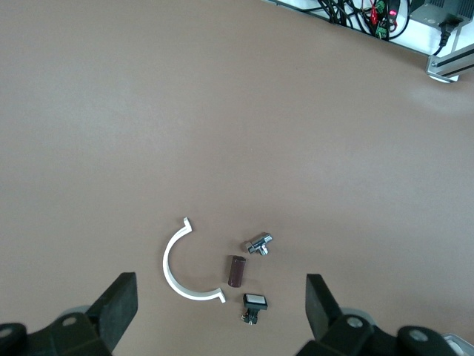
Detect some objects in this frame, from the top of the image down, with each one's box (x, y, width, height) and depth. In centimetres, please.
- white curved plastic part: [163, 217, 63, 86]; 62.0 cm
- dark brown cylinder: [228, 255, 18, 33]; 61.5 cm

